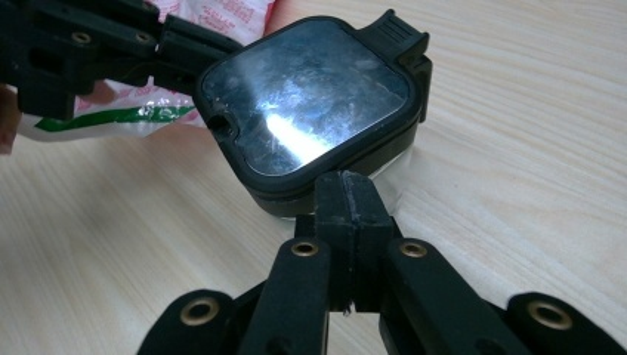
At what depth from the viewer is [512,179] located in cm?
18.3

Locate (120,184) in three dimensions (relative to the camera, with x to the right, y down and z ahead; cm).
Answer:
(-13.5, 0.5, 22.4)

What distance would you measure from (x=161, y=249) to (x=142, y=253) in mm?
12

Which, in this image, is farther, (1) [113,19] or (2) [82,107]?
(2) [82,107]

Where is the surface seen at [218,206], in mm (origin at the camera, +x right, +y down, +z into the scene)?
(-60, 18, 203)

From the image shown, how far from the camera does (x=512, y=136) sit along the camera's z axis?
197 mm

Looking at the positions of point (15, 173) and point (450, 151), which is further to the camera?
point (15, 173)

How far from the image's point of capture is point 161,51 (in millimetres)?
132

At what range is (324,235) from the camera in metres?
0.07

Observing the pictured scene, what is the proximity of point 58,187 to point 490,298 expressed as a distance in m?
0.29

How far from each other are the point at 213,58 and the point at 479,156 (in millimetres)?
159

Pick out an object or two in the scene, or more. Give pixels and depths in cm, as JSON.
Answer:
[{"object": "container", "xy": [311, 96], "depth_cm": 11.9}]

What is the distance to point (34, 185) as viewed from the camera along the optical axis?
0.23 meters

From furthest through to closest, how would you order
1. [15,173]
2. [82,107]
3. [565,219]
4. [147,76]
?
[15,173] → [82,107] → [565,219] → [147,76]

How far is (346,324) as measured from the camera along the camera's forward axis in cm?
15.8

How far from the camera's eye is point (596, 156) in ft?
0.60

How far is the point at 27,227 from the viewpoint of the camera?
0.713 ft

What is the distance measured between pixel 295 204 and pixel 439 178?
0.409 feet
